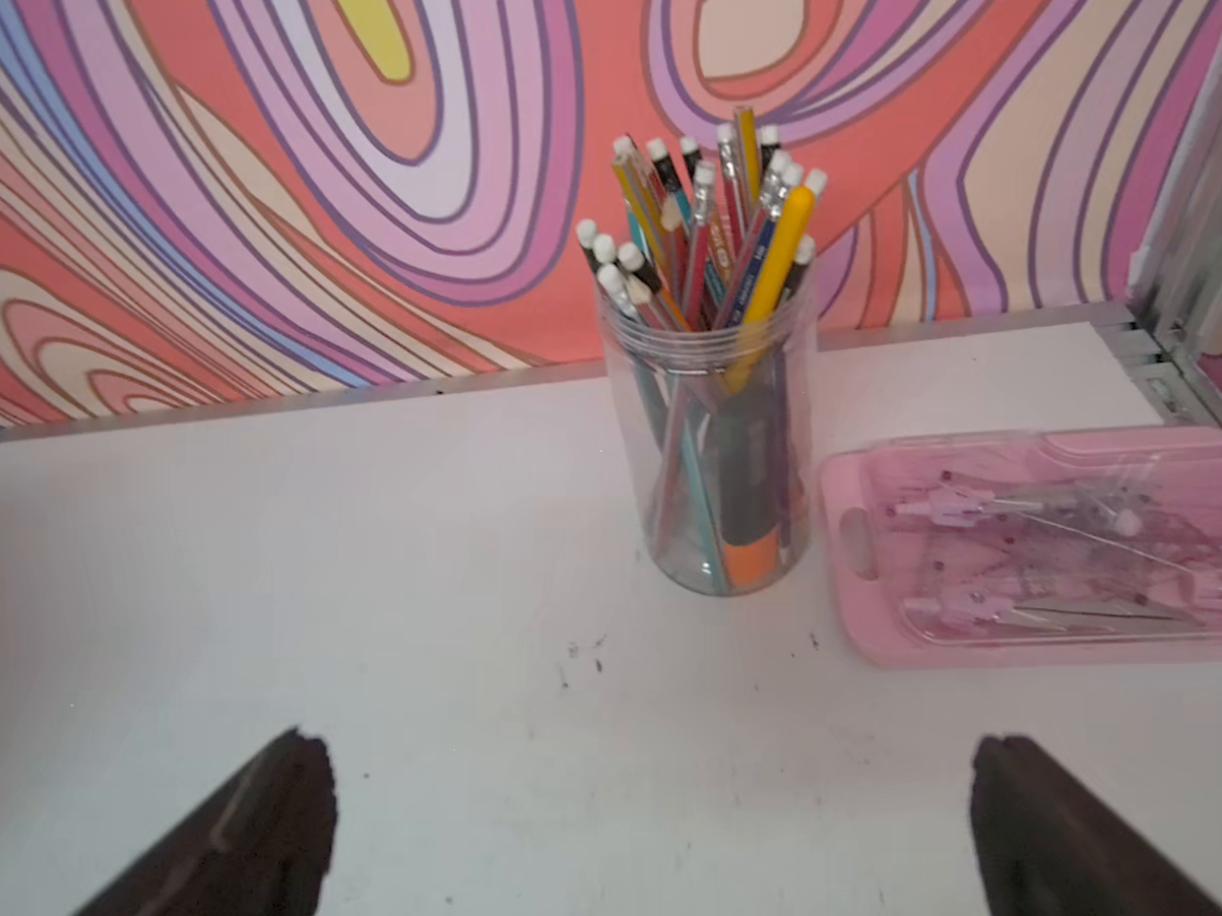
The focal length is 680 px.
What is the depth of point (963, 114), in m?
0.387
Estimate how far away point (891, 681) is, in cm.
30.0
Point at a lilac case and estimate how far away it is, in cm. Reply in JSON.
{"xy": [1118, 544], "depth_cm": 31.7}
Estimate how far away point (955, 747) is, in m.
0.279
